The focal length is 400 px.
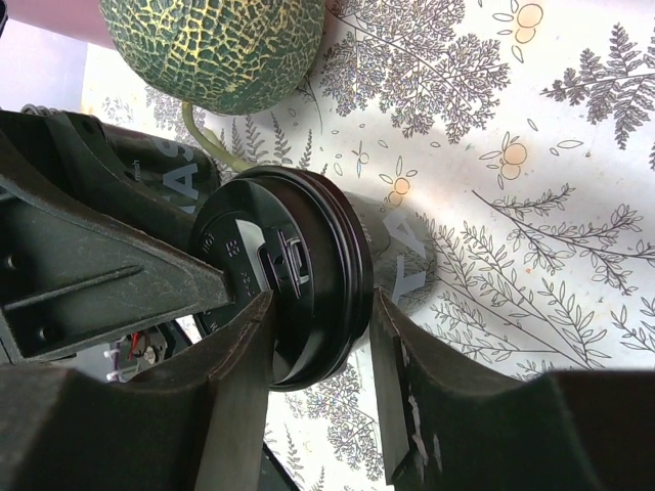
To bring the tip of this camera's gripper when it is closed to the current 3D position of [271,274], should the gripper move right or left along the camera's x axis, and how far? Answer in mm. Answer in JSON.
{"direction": "left", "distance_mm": 19}

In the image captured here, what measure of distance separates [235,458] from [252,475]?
2.2 centimetres

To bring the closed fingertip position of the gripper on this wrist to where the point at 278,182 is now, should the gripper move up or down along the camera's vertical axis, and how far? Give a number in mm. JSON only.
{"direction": "up", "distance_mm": 43}

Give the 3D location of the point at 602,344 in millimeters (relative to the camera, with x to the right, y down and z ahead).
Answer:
(113, 39, 164)

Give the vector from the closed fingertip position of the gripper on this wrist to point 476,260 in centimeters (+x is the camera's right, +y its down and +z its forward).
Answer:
(7.4, -1.4, 4.8)

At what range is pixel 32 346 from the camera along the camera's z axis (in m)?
0.15

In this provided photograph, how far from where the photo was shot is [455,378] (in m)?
0.07

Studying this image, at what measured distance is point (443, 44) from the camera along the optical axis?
202mm

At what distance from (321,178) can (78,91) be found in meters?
0.63

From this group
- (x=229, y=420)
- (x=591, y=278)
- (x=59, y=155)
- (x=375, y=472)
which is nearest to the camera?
(x=229, y=420)

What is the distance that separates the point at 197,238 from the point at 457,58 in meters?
0.15

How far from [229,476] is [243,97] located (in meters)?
0.19

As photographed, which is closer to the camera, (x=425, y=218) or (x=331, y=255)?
(x=331, y=255)

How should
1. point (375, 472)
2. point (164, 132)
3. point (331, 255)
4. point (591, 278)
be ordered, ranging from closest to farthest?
point (331, 255)
point (591, 278)
point (375, 472)
point (164, 132)

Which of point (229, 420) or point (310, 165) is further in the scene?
point (310, 165)

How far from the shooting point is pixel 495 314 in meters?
0.19

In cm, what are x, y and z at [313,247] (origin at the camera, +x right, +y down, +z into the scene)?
(-0.5, -0.1, 13.1)

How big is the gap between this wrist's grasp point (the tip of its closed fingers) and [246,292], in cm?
3.1

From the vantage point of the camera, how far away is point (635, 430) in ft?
0.10

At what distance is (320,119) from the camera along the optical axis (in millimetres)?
260

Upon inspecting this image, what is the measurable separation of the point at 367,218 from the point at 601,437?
0.694ft

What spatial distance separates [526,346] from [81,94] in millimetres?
697

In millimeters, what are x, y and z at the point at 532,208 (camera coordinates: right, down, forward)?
(92, -19, 179)

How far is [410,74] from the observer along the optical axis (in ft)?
0.71

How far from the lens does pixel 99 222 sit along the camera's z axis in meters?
0.15

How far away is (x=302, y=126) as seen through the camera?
272mm

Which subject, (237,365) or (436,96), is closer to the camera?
(237,365)
